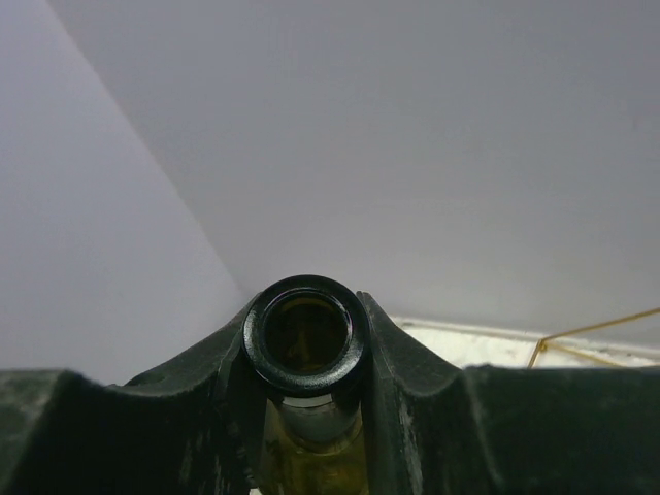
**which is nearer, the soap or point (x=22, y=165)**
not in frame

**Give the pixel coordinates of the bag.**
can't see any bag

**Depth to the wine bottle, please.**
approximately 12.4 cm

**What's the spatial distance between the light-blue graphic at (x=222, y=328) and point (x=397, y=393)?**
not in the image

